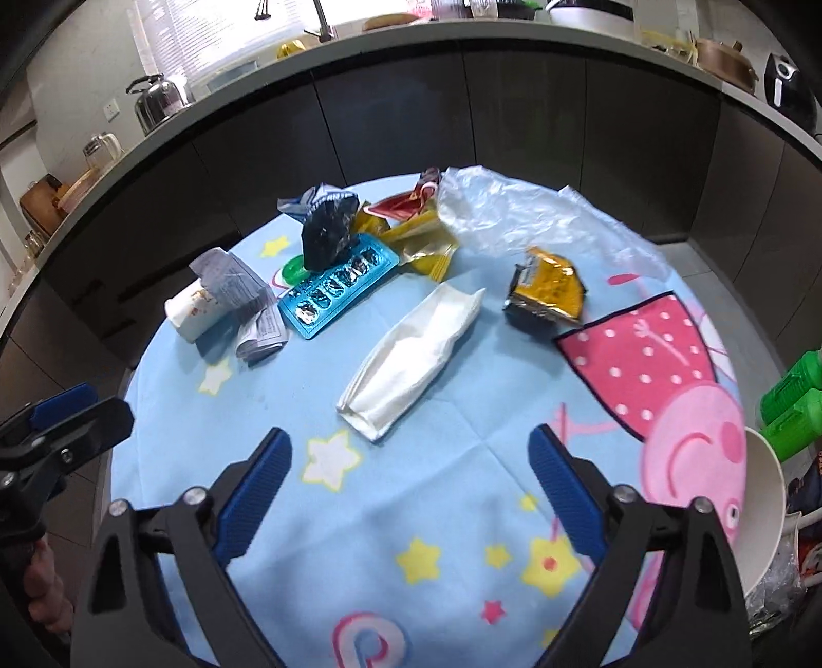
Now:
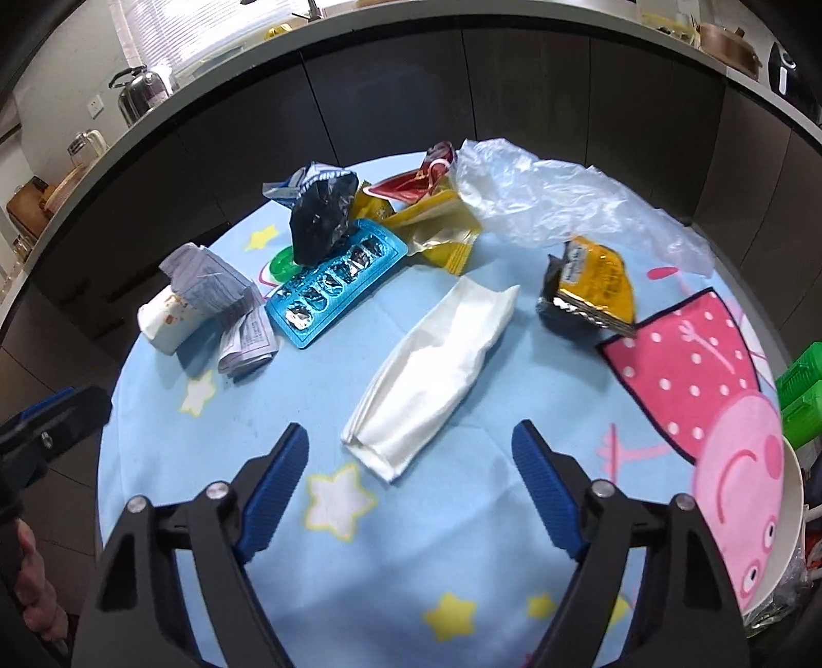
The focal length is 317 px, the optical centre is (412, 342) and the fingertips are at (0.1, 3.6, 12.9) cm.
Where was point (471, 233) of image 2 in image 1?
[451, 247]
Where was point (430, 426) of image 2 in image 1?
[408, 397]
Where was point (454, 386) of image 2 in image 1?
[427, 367]
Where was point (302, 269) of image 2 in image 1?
[310, 274]
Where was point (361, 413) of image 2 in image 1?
[353, 388]
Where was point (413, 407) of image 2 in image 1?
[395, 383]
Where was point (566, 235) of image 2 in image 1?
[522, 246]
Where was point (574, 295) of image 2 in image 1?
[528, 295]
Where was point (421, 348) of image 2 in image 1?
[404, 338]
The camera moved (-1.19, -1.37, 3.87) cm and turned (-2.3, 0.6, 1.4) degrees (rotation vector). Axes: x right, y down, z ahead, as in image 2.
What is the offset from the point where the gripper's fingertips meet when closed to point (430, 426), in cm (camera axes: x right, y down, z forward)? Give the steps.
In image 1: (408, 397)
Lens distortion: small
With the camera's turn undone = (408, 397) rotated by (2.3, -0.6, -1.4) degrees = (406, 384)
Shift in y = 384 - 426 = -42 px
Pixels from centre = 384 - 342 = 42 px
Depth = (focal length * move down - pixels from centre * move ahead) / shift = (317 * (-1.37) - 42 * 3.87) / (-42) = (-434.29 - 162.54) / (-42) = -596.83 / (-42) = 14.2 cm
Right of the camera ~ 0.9 cm
Down from the camera ~ 3.9 cm
Offset = (right, down, depth) - fingertips = (0.9, 3.9, 14.2) - (0.1, 3.6, 12.9) = (0.8, 0.3, 1.3) cm
Between the fingers? maybe
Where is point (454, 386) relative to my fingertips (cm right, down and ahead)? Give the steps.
In image 1: (427, 367)
Lens distortion: small
With the camera's turn undone = (427, 367) rotated by (2.3, -0.6, -1.4) degrees = (424, 354)
Shift in y = 354 - 386 = -32 px
Pixels from centre = 354 - 342 = 12 px
Depth = (focal length * move down - pixels from centre * move ahead) / shift = (317 * (-1.37) - 12 * 3.87) / (-32) = (-434.29 - 46.44) / (-32) = -480.73 / (-32) = 15.0 cm
Right of the camera = (x - centre x) * depth / focal length = (454 - 412) * 15.0 / 317 = 2.0 cm
Down from the camera = (y - centre y) * depth / focal length = (386 - 342) * 15.0 / 317 = 2.1 cm
Offset = (right, down, depth) - fingertips = (2.0, 2.1, 15.0) - (0.1, 3.6, 12.9) = (1.9, -1.5, 2.1) cm
Between the fingers? no
